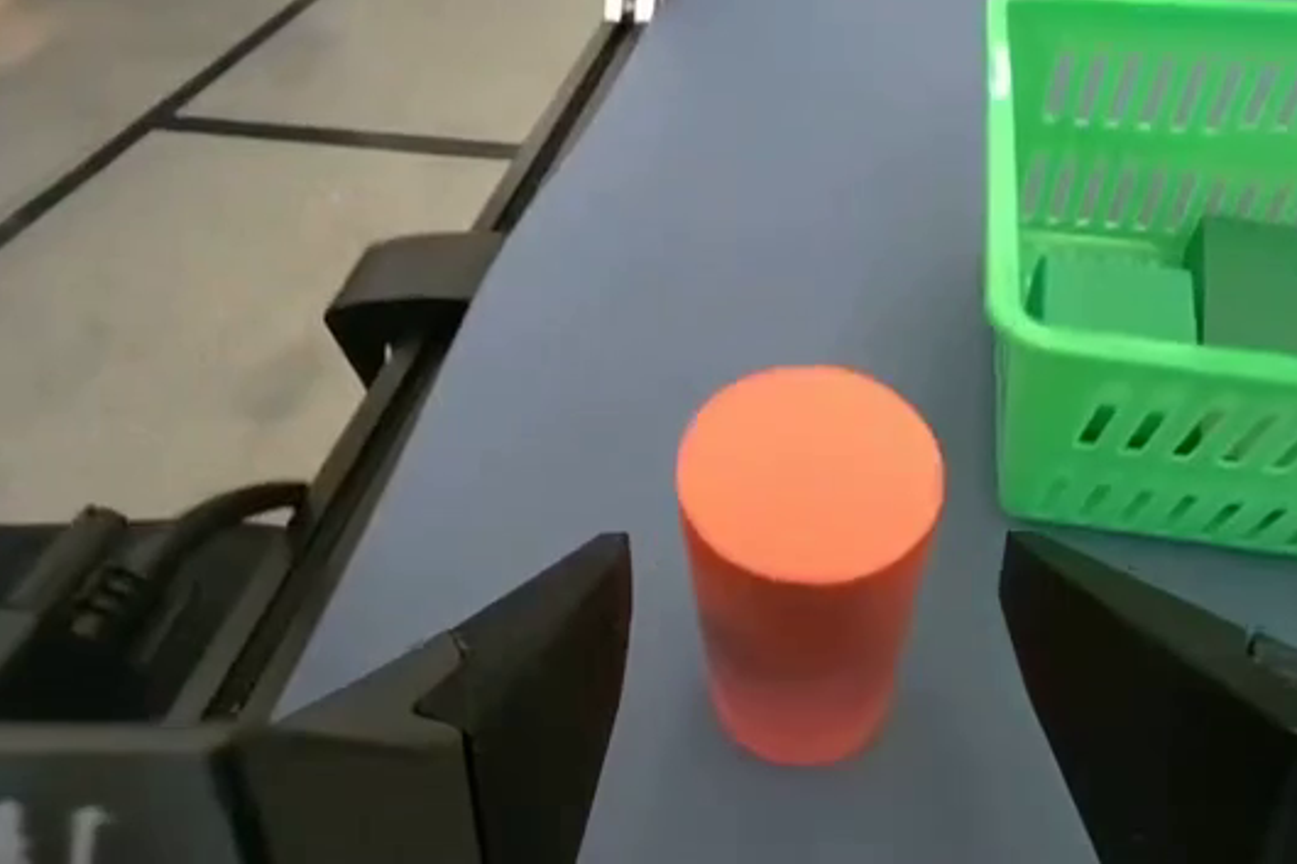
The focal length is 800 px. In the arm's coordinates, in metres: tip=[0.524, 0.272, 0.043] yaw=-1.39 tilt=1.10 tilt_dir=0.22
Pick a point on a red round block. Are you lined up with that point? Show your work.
Red round block: at (813, 551)
Spot straight below the gripper: (814, 564)
Offset right in the image: about -0.001 m
Offset up in the image: about -0.015 m
Image right, in the arm's axes = (cos(yaw), sin(yaw)) = (cos(-1.39), sin(-1.39)) = (0.180, -0.984)
Image up, in the arm's axes = (-sin(yaw), cos(yaw)) = (0.984, 0.180)
Move = offset right * image right + offset up * image up = -0.001 * (0.180, -0.984) + (-0.015) * (0.984, 0.180) = (-0.015, -0.002) m
Target = tip + move = (0.524, 0.272) + (-0.015, -0.002) = (0.509, 0.270) m
Distance to move = sqrt((-0.015)^2 + (-0.002)^2) = 0.015 m
Lined up (within 0.02 m)? 0.015 < 0.02, so yes
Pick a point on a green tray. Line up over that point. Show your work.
Green tray: at (1276, 392)
Spot straight below the gripper: (814, 564)
Offset right in the image: about 0.060 m
Offset up in the image: about 0.012 m
Image right, in the arm's axes = (cos(yaw), sin(yaw)) = (cos(-1.39), sin(-1.39)) = (0.180, -0.984)
Image up, in the arm's axes = (-sin(yaw), cos(yaw)) = (0.984, 0.180)
Move = offset right * image right + offset up * image up = 0.060 * (0.180, -0.984) + 0.012 * (0.984, 0.180) = (0.023, -0.057) m
Target = tip + move = (0.524, 0.272) + (0.023, -0.057) = (0.547, 0.215) m
Distance to move = sqrt(0.023^2 + (-0.057)^2) = 0.061 m
Already lined up (within 0.02 m)? 0.061 >= 0.02, so no
